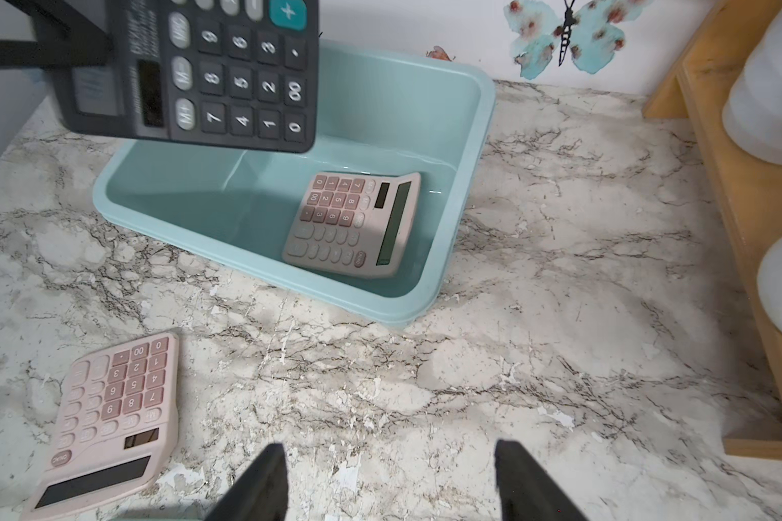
Q1. If the gripper drifted off the black calculator at [208, 76] and ended up over the pale calculator at [355, 216], which way did it drift, left or right?
A1. right

Q2. If the arm slides the pale calculator at [355, 216] to the right in the image, does that move it toward or away from the pink calculator at [113, 441]?
A2. away from

Q3. For a person standing where the camera is and facing the same way, which hand, right or left, is nearer to the pink calculator at [113, 441]?
A3. left

